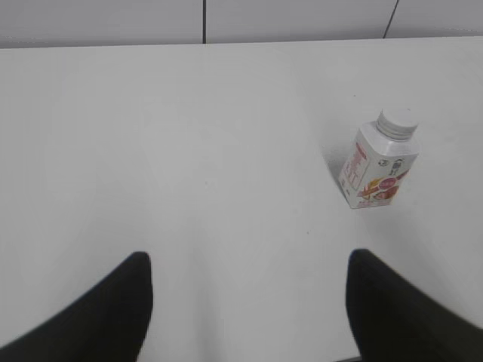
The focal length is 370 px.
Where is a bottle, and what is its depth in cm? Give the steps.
Location: (379, 169)
Opposite edges: (353, 148), (406, 174)
Apparent size = √((406 - 353)² + (174 - 148)²) = 59 px
Actual size ≈ 6.4 cm
Depth = focal length · actual size / apparent size = 370 · 6.4 / 59 = 40.1 cm
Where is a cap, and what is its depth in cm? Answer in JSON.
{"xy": [398, 123], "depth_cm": 38.2}
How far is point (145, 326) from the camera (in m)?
0.11
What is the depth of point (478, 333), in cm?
7.4
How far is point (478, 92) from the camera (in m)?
0.66
